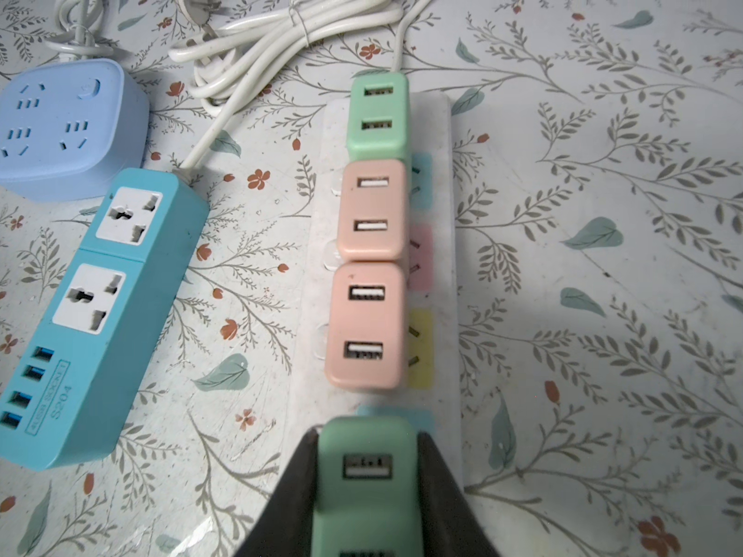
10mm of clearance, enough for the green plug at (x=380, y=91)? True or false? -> false
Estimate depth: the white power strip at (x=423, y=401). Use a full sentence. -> From the viewpoint of this photo, the white power strip at (x=423, y=401) is 136mm away.
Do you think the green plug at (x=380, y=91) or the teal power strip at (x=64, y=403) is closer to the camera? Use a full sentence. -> In the depth comparison of the green plug at (x=380, y=91) and the teal power strip at (x=64, y=403), the closer one is the green plug.
